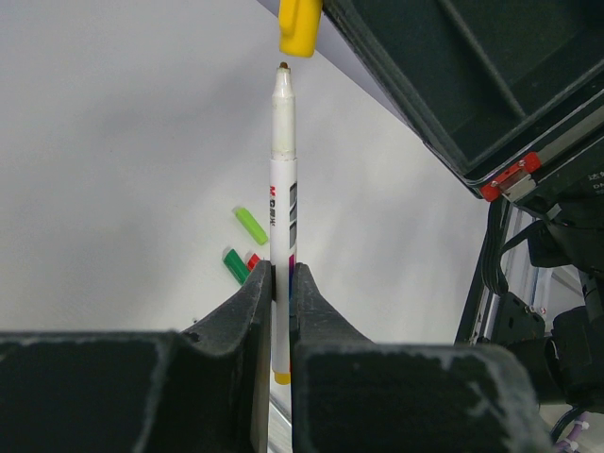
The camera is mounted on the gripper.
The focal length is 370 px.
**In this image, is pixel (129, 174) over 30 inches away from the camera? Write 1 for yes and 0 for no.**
0

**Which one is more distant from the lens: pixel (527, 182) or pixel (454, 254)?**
Pixel (454, 254).

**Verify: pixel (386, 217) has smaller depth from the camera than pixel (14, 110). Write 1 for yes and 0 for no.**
0

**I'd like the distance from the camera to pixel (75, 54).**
Around 14.8 inches.

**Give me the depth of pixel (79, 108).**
Around 13.8 inches.

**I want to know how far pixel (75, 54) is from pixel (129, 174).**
Around 5.9 inches.

